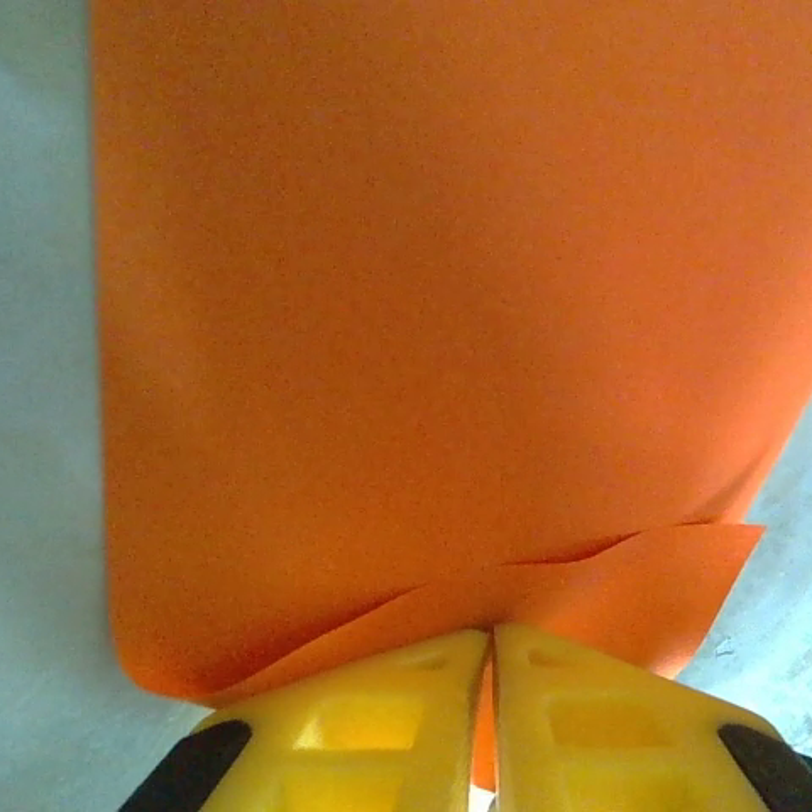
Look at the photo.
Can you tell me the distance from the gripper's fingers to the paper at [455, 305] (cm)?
Approximately 5.6 cm.
